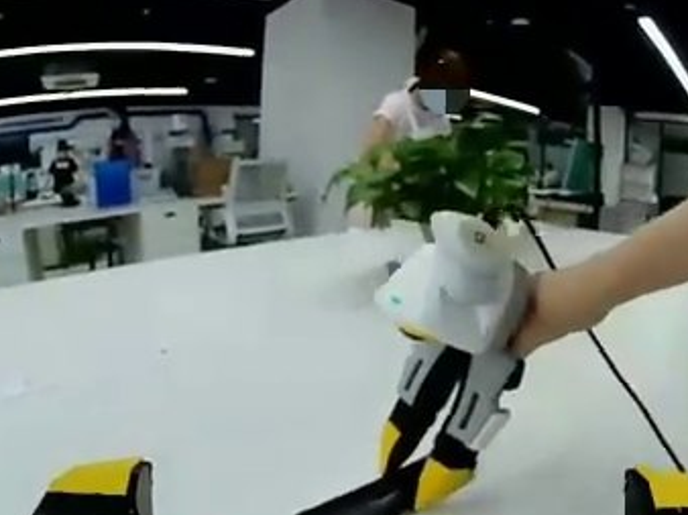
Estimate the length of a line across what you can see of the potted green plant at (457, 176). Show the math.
Actual span ~ 32.3 cm
Edges: (347, 196), (526, 165)
Span in pixels = sqrt((526 - 347)**2 + (196 - 165)**2) = 182 px
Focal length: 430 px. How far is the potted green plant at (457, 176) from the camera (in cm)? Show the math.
Depth = focal length * actual span / span in pixels = 430 * 32.3 / 182 = 76.3 cm
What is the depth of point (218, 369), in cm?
48.3
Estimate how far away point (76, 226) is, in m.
2.279
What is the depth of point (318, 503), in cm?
26.8
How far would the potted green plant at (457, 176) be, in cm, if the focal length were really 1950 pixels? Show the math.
Depth = focal length * actual span / span in pixels = 1950 * 32.3 / 182 = 346.1 cm
